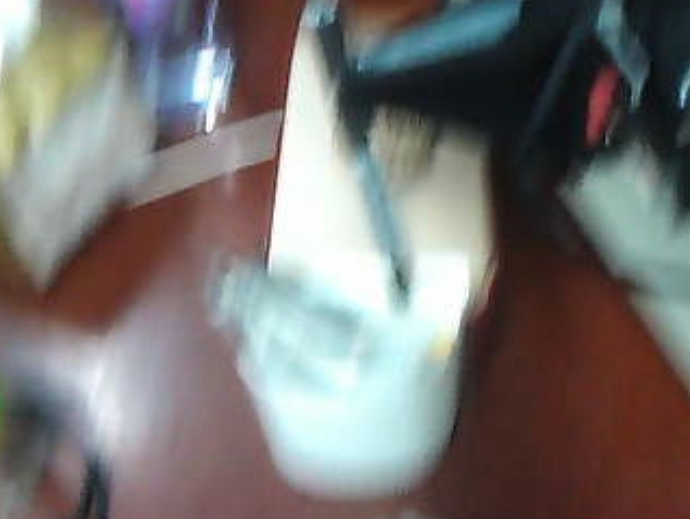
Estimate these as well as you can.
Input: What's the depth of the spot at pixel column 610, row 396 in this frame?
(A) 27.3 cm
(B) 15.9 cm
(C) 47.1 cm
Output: (C) 47.1 cm
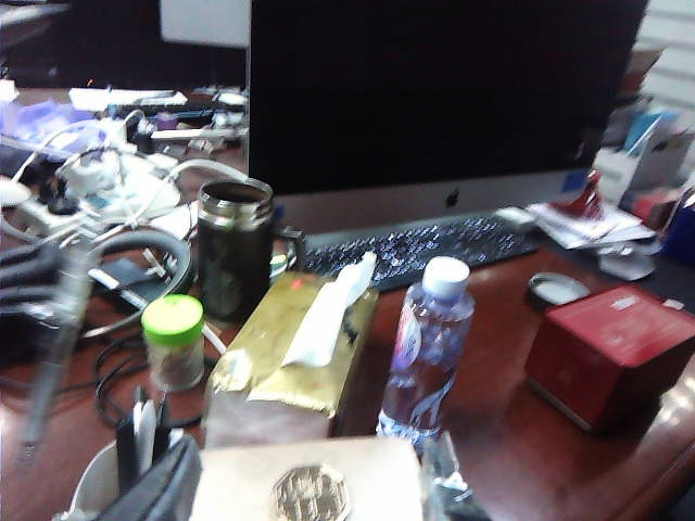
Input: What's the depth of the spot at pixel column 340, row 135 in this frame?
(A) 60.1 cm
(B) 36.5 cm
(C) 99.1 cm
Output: (A) 60.1 cm
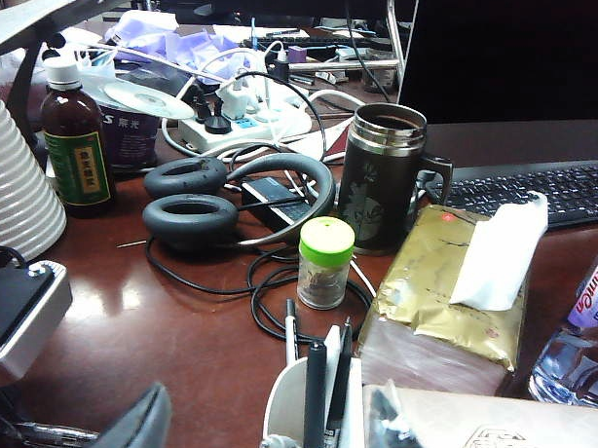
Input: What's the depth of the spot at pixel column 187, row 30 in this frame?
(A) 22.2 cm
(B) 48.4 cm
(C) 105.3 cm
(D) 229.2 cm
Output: (C) 105.3 cm
